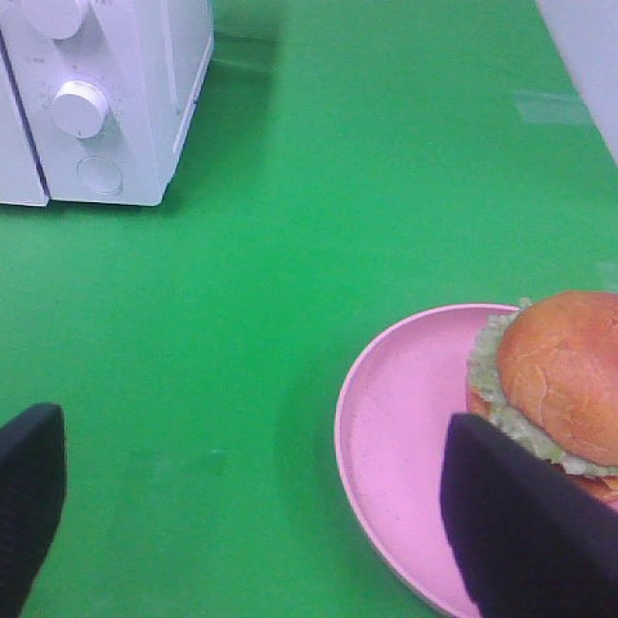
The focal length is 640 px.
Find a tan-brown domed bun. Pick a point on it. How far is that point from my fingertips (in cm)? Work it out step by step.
Where the fingertips would meet: pixel (261, 452), depth ≈ 12.0 cm
Tan-brown domed bun: pixel (585, 357), depth ≈ 32.5 cm
Forward = object depth − fingertip depth = 32.5 − 12.0 = 20.5 cm
Right of the fingertips ≈ 16.2 cm
Down from the fingertips ≈ 0.5 cm
Total distance = √(forward² + right² + down²) = √(20.5² + 16.2² + 0.5²) = 26.1 cm
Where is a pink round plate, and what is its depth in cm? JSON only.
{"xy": [404, 386], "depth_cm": 41.5}
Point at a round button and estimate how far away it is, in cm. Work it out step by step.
Pixel: (101, 174)
Edge pixels: (79, 175), (121, 175)
Apparent size = 121 − 79 = 42 px
Physical size ≈ 3.4 cm
Depth = focal length × physical size / apparent size = 640 × 3.4 / 42 = 51.8 cm
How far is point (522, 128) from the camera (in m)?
0.63
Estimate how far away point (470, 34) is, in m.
0.76
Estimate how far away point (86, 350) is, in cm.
44.3
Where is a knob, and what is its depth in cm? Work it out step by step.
Pixel: (77, 106)
Edge pixels: (67, 133), (92, 85)
Apparent size = √((92 − 67)² + (133 − 85)²) = 54 px
Physical size ≈ 3.9 cm
Depth = focal length × physical size / apparent size = 640 × 3.9 / 54 = 46.2 cm
